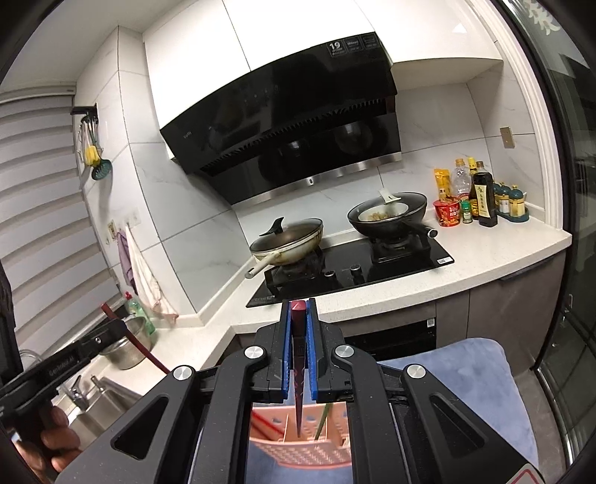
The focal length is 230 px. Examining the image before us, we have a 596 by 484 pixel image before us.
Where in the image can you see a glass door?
(573, 260)

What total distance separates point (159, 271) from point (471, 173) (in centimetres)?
134.7

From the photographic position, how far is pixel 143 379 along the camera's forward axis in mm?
543

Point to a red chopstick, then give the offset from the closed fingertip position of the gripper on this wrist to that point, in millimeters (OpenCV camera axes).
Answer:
(266, 423), offset (-56, 251, 172)

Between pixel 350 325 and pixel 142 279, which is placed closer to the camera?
pixel 350 325

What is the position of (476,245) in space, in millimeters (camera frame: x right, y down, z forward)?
(630, -19, 643)

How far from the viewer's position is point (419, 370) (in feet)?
0.209

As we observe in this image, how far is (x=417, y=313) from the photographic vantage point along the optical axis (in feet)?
2.004

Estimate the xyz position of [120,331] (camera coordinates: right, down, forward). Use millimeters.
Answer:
(-165, 75, 156)

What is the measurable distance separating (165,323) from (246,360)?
101.9 cm

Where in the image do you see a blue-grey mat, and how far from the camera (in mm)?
(476, 376), 306 mm

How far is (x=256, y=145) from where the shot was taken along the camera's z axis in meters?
0.868

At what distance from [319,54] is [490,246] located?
2.800 ft

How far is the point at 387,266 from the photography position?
0.758 meters

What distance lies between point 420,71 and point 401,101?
0.904 ft

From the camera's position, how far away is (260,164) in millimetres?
972

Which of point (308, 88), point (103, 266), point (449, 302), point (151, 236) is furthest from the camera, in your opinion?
point (103, 266)

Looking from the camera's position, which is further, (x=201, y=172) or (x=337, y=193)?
(x=337, y=193)

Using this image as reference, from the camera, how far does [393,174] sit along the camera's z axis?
1.008 metres

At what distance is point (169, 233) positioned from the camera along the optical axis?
2.491 feet
